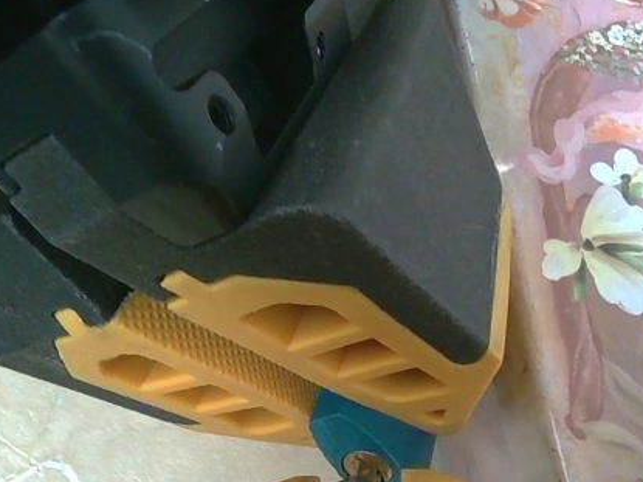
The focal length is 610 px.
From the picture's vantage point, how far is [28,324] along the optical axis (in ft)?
0.245

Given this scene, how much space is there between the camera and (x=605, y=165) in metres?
0.120

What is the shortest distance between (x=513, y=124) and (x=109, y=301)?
0.284 ft

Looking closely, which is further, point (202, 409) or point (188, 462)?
point (188, 462)

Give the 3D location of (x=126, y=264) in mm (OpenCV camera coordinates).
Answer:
(-18, 2, 59)

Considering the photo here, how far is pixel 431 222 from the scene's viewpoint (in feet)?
0.219

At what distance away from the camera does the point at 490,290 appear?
3.07 inches

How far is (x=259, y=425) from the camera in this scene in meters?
0.101

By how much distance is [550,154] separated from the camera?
0.120m

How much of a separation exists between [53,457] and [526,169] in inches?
5.54

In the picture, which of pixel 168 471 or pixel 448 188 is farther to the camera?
pixel 168 471

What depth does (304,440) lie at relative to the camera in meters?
0.104

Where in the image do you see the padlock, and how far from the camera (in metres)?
(336,430), 0.093 metres

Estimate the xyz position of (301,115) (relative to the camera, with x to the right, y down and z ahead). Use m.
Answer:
(-0.002, -0.013, 0.066)

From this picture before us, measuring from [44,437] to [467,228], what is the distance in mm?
141

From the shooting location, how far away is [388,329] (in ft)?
0.220

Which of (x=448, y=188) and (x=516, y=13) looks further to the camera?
(x=516, y=13)
